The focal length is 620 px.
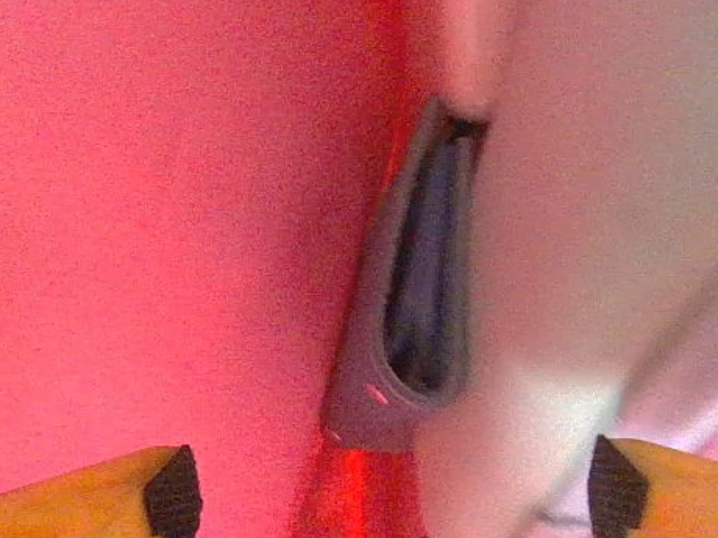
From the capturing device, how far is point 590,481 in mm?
92

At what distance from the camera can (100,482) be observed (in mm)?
79

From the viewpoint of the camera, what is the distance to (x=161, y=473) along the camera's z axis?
0.08 m

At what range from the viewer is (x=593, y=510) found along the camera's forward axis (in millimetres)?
91

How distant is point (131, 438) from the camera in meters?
0.16

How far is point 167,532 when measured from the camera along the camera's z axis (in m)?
0.09

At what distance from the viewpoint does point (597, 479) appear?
0.09 metres

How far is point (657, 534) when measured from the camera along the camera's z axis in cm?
7.1

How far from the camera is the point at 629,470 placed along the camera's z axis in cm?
7.8
